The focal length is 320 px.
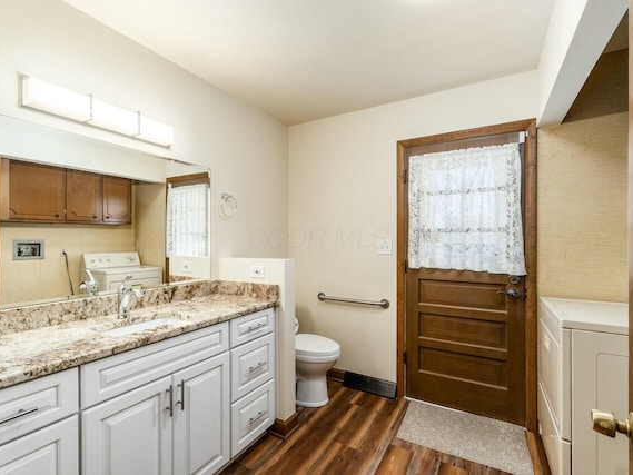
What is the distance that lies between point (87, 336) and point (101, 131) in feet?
3.53

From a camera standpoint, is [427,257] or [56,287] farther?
[427,257]

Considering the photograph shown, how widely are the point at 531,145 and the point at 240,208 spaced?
6.99 feet

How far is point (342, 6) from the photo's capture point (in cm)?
161

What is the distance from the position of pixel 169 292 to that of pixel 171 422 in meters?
0.84

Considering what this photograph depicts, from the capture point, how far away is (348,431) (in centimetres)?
216

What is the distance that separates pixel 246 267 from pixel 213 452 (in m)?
1.09

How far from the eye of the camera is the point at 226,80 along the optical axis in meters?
2.34

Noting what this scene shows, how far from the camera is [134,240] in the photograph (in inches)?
75.9

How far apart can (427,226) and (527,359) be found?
3.64 feet

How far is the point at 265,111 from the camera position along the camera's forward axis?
9.49 feet

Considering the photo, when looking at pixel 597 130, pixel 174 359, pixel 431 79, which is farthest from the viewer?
pixel 431 79

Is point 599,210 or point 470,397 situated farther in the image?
point 470,397

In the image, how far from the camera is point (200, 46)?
6.32 feet

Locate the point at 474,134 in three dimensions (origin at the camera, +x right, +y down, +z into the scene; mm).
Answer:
(1140, -746, 2340)

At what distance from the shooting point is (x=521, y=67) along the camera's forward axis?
2.15 metres

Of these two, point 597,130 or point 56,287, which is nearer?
point 56,287

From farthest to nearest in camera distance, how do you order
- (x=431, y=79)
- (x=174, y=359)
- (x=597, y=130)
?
(x=431, y=79) > (x=597, y=130) > (x=174, y=359)

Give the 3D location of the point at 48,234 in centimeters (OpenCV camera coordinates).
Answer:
(-129, -2, 156)

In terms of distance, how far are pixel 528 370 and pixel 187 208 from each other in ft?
8.35

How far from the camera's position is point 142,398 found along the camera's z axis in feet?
4.46

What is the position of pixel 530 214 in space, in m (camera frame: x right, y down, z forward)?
(1.42, -0.15, 2.15)

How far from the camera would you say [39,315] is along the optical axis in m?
1.50
